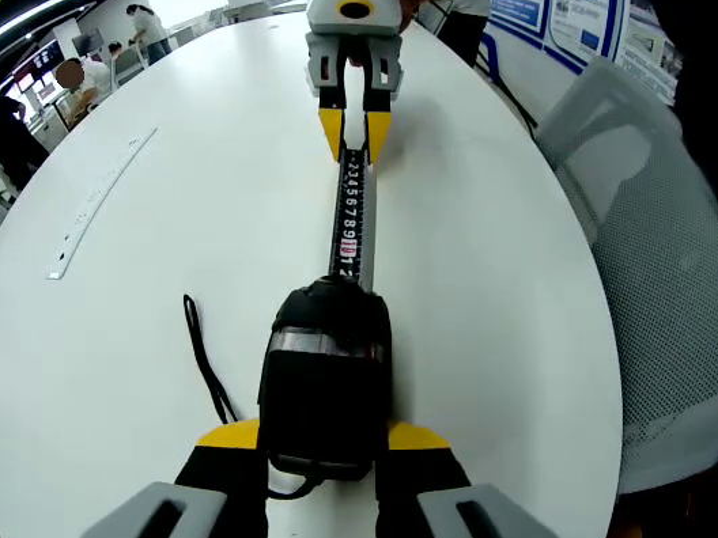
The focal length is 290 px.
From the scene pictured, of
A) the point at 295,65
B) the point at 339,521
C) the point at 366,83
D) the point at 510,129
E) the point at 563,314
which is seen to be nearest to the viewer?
the point at 339,521

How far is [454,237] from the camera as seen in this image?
0.230 m

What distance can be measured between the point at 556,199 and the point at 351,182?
230 millimetres

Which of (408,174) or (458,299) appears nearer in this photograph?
(458,299)

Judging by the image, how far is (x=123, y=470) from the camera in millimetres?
122

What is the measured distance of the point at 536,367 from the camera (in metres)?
0.171

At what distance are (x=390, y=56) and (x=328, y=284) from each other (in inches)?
9.45

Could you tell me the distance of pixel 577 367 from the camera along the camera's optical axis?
0.168m

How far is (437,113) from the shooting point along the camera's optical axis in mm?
346

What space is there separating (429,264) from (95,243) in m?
0.371

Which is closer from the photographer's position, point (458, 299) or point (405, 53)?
point (458, 299)

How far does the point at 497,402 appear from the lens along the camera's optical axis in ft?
0.525

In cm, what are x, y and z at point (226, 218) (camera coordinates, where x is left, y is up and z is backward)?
(12.1, 4.9, -24.5)

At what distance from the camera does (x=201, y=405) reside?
6.22 inches

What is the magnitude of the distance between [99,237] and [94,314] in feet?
0.382

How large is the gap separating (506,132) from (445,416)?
0.362m

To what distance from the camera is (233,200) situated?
258 millimetres

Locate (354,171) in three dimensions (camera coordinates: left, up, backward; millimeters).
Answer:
(3, 87, -248)

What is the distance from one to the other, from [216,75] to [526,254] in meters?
0.714

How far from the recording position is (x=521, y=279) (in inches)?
8.23

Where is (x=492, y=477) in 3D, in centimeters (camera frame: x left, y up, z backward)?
(-8.9, -12.8, -13.3)

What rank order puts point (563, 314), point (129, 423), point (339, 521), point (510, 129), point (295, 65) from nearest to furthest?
point (339, 521)
point (129, 423)
point (563, 314)
point (510, 129)
point (295, 65)

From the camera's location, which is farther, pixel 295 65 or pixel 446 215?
pixel 295 65
